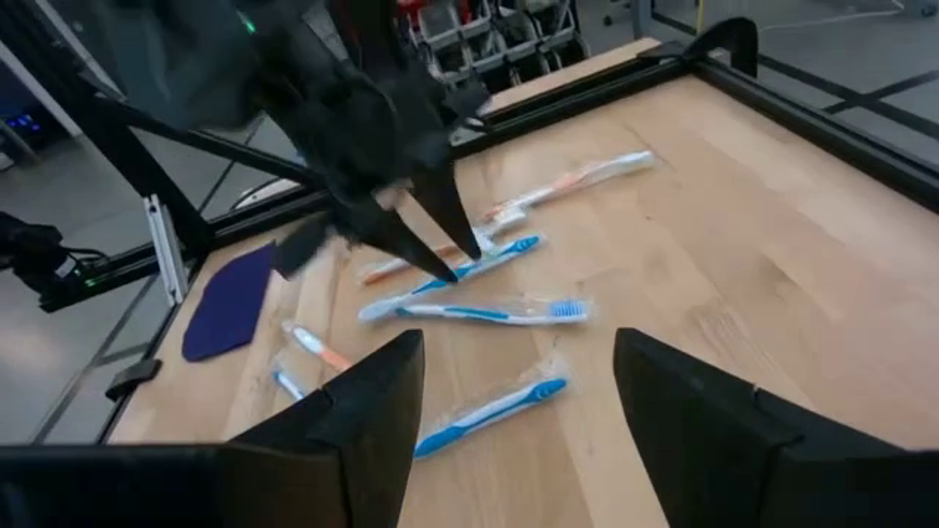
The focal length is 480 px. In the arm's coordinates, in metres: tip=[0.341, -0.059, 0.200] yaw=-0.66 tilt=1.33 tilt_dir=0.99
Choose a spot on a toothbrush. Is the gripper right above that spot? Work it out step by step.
Toothbrush: at (539, 390)
Where the gripper would land: below the image
Gap right in the image ≈ -0.024 m
Gap up in the image ≈ 0.137 m
Image right, in the arm's axes = (cos(yaw), sin(yaw)) = (cos(-0.66), sin(-0.66)) = (0.790, -0.613)
Image up, in the arm's axes = (-sin(yaw), cos(yaw)) = (0.613, 0.790)
Move = gap right * image right + gap up * image up = -0.024 * (0.790, -0.613) + 0.137 * (0.613, 0.790) = (0.065, 0.123) m
Goal = tip + move = (0.341, -0.059) + (0.065, 0.123) = (0.406, 0.064) m
Distance to move = sqrt(0.065^2 + 0.123^2) = 0.139 m
Lined up (within 0.02 m)? 0.139 >= 0.02, so no
